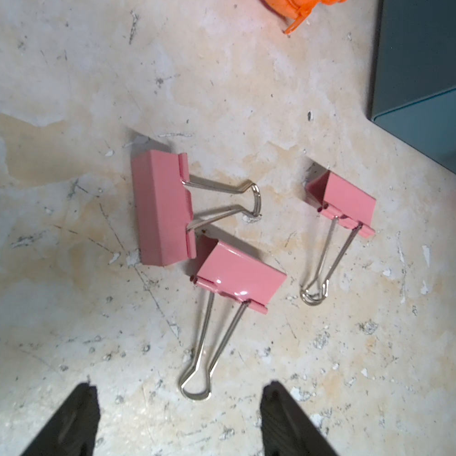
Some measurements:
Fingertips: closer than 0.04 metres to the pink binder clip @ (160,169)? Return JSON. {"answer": false}
